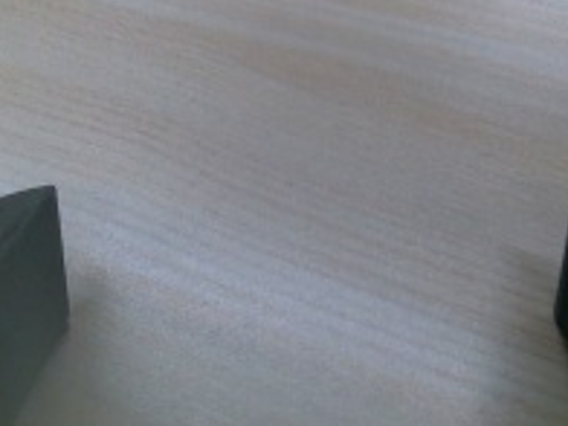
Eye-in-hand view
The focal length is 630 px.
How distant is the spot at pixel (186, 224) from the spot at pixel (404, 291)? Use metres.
Around 0.039 m, point to point.
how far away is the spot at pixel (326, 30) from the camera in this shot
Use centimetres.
I'd estimate 13.0 cm.
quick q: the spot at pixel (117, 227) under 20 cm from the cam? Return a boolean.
True
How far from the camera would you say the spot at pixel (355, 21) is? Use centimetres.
The spot at pixel (355, 21) sits about 13.2 cm away.
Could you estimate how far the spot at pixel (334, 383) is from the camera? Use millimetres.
Roughly 99 mm from the viewpoint.
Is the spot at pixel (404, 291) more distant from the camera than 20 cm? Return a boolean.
False
